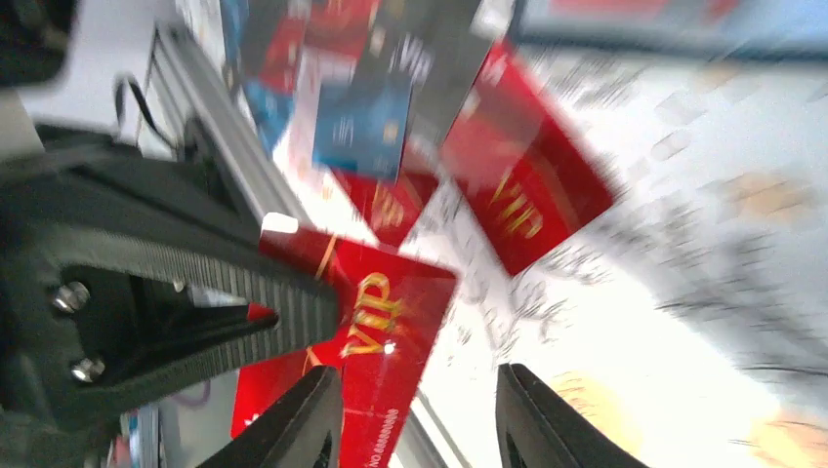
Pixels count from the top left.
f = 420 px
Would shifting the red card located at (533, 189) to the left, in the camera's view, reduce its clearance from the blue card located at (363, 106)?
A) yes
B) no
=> A)
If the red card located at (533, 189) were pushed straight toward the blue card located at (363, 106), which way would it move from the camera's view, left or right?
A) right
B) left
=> B)
